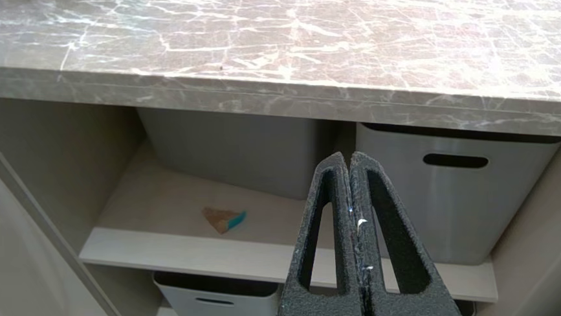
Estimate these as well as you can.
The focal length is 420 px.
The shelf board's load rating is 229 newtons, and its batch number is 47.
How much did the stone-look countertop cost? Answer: I can't tell the countertop's price from this photo.
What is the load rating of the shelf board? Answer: The shelf board's load rating is 229 newtons.
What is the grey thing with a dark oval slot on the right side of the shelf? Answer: It looks like a storage bin with a cut-out handle.
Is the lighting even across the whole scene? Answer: No, the countertop is brightly lit while the shelf space beneath it is more shaded.
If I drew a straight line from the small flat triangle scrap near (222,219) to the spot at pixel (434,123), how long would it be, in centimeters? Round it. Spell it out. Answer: Fifty-two centimetres
